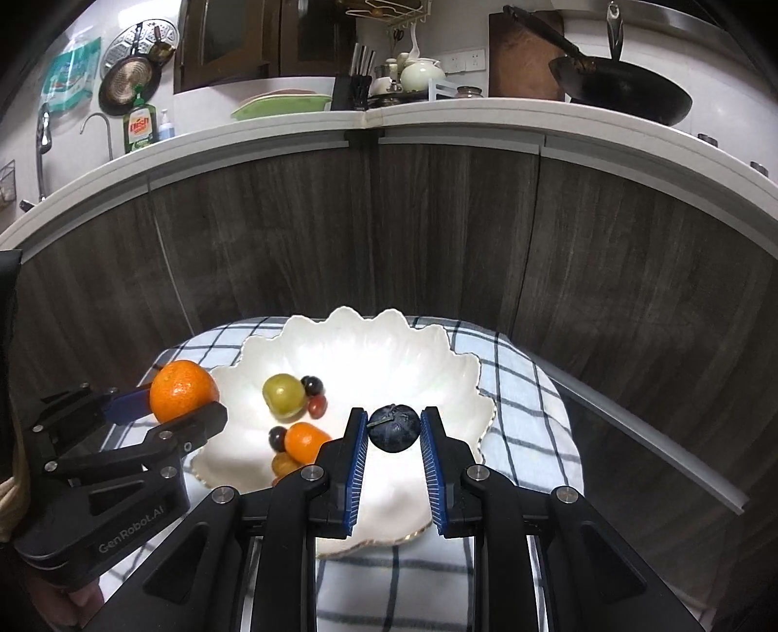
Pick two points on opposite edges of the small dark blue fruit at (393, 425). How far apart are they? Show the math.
Real span ≈ 1.9 cm
Opposite edges: (388, 405), (400, 451)
Span in pixels = √((400 - 388)² + (451 - 405)²) = 48 px
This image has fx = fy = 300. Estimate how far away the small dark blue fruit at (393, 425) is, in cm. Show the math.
Distance = focal length × real span / span in pixels = 300 × 1.9 / 48 = 11.9 cm
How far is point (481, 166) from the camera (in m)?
0.387
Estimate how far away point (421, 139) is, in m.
0.445
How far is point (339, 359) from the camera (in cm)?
36.4
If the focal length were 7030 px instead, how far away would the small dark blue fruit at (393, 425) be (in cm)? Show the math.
Distance = focal length × real span / span in pixels = 7030 × 1.9 / 48 = 278.3 cm
